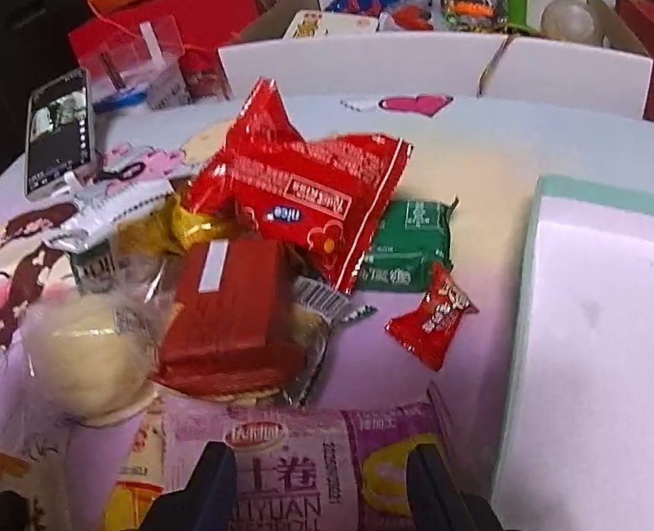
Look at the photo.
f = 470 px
What depth does the camera see the point at (74, 486) at in centimetres? -> The depth of the point at (74, 486) is 17.3 centimetres.
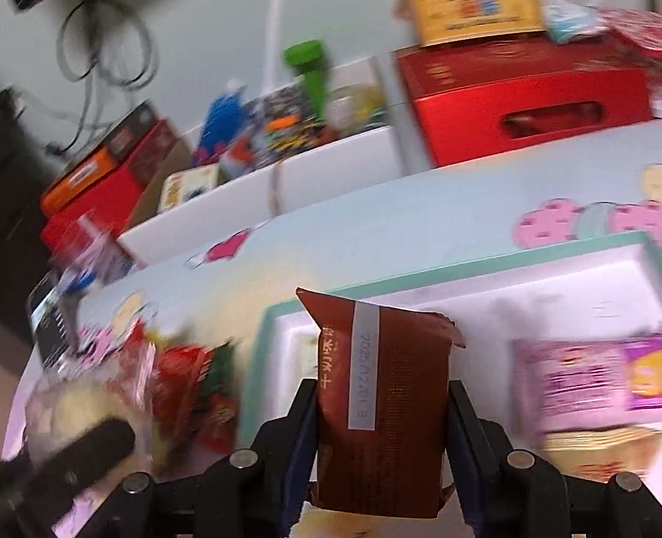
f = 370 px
What depth does the camera see the point at (406, 429) at in centimetres? -> The depth of the point at (406, 429) is 9.7 centimetres.
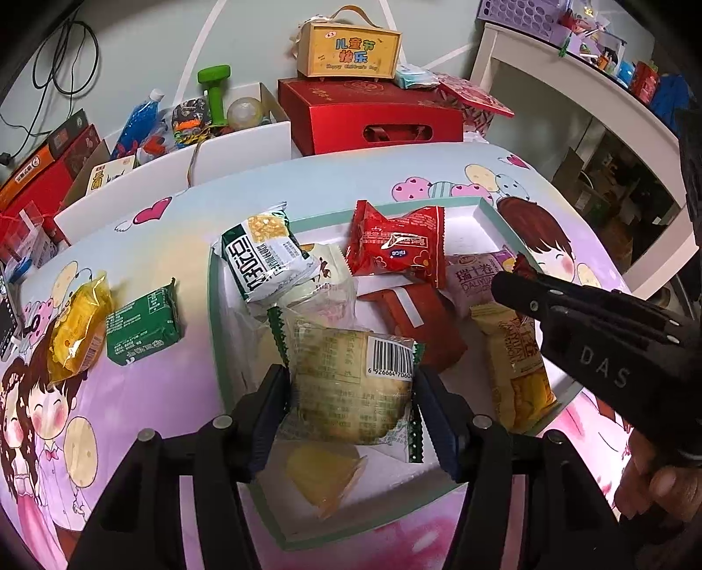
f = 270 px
What depth does the camera see the point at (457, 285) at in centimetres? -> The depth of the point at (457, 285) is 19.7 centimetres.
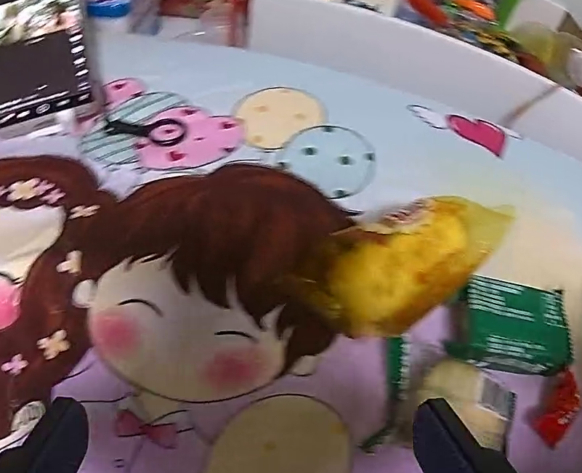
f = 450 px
What depth does the camera see the point at (406, 65) at in centimetres? -> The depth of the point at (406, 65) is 35.7 centimetres.
